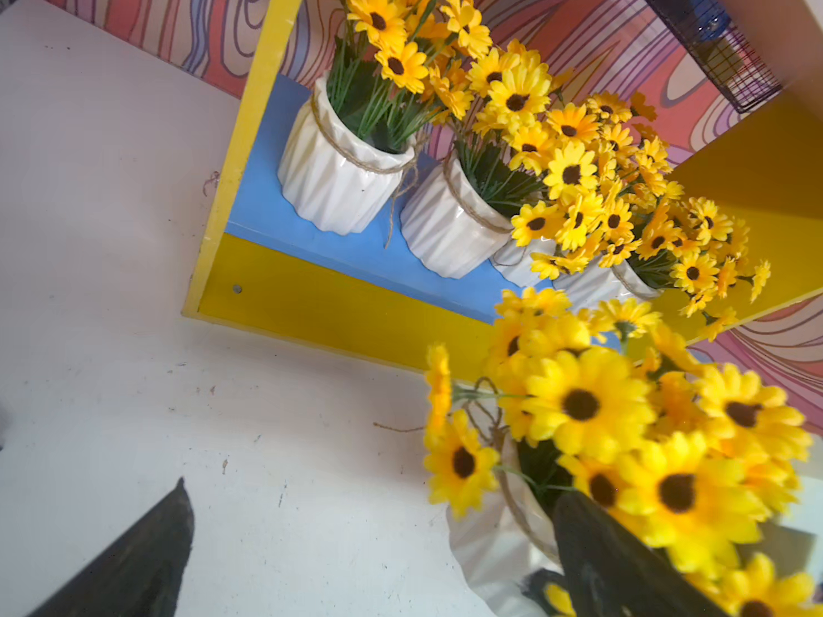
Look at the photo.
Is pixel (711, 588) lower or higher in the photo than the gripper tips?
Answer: lower
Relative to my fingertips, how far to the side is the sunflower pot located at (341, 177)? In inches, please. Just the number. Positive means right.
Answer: -0.8
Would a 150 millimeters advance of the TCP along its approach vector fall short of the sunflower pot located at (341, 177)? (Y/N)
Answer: Y
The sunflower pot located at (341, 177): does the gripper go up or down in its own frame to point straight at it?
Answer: up
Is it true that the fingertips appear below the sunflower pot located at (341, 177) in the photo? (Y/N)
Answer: Y
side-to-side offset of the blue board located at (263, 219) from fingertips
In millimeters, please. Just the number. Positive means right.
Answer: -80
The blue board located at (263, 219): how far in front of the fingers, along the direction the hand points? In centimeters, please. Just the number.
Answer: 21.0
